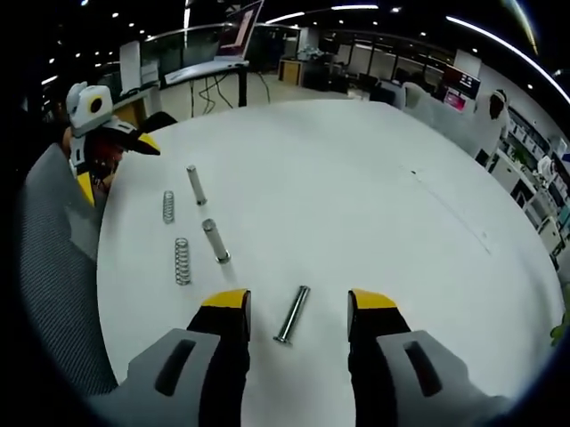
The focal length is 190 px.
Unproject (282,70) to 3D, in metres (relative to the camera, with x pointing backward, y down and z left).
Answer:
(-3.704, -3.457, 0.224)

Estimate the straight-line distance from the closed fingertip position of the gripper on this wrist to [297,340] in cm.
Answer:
5.2

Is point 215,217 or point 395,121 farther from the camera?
point 395,121

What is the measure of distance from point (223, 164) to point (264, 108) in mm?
325

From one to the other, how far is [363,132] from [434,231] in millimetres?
332

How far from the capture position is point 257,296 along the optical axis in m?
0.163

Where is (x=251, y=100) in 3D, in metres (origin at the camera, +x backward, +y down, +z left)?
(-2.725, -1.864, 0.676)

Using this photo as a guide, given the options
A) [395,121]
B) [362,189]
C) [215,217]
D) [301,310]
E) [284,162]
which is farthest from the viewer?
[395,121]

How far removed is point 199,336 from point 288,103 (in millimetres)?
678

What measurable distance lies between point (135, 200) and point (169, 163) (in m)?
0.107

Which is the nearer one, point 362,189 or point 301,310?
point 301,310

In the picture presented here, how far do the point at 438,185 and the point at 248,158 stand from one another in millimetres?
409

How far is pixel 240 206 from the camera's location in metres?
0.240

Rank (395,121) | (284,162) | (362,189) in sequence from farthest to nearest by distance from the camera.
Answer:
(395,121)
(284,162)
(362,189)

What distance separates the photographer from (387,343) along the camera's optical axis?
0.169 ft

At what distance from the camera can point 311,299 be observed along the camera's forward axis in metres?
0.164

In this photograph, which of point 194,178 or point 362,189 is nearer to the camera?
point 194,178

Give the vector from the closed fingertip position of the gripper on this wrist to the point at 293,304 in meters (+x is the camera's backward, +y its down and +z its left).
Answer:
(-0.031, 0.024, 0.003)

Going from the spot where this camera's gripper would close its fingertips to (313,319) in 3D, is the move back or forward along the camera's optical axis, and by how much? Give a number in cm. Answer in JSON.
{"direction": "forward", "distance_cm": 2.5}

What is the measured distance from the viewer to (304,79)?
3691 millimetres

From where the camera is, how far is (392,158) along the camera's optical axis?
1.226 feet

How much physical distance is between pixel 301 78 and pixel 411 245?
4.694 meters

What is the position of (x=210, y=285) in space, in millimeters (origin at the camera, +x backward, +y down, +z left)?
(-165, 74, 81)

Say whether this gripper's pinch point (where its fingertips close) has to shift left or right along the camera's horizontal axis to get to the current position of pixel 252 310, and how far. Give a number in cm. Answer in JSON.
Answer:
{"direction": "left", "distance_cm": 4.0}

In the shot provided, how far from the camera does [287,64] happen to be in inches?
139.60

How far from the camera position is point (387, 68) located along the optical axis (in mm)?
3049

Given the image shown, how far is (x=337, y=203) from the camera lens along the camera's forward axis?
0.845 ft
